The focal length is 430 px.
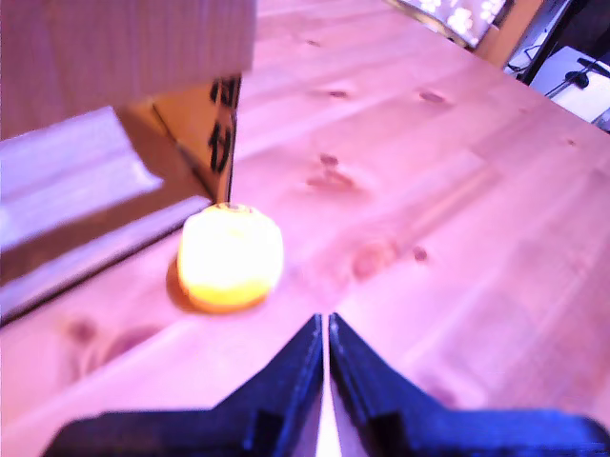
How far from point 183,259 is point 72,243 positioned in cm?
6.5

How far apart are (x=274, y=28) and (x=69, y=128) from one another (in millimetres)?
316

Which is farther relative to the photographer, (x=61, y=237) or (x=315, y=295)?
(x=315, y=295)

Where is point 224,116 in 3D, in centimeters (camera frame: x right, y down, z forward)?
(-4.5, -6.3, 23.4)

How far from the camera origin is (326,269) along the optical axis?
0.28 meters

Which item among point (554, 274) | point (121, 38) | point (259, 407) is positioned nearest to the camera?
point (259, 407)

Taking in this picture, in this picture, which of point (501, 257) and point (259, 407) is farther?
point (501, 257)

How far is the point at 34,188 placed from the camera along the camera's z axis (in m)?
0.23

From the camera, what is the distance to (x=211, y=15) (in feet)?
0.57

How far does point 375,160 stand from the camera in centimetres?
36.4

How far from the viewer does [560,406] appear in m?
0.25

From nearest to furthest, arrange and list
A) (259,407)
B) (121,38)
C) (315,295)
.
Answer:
(259,407) → (121,38) → (315,295)

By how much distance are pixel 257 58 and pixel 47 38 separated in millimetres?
321

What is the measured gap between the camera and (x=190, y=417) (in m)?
0.06

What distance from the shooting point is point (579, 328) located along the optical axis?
28.7 centimetres

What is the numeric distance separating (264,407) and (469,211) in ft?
1.00

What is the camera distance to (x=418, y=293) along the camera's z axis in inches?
10.98

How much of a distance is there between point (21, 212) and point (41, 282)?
0.122 feet

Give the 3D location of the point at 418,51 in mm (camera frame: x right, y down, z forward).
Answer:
(135, -220, 527)

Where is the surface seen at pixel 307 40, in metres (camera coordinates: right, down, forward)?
(-0.001, -0.215, 0.483)

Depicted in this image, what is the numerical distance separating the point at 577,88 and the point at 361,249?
1.69 metres

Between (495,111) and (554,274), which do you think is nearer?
(554,274)

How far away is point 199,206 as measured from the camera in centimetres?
27.6
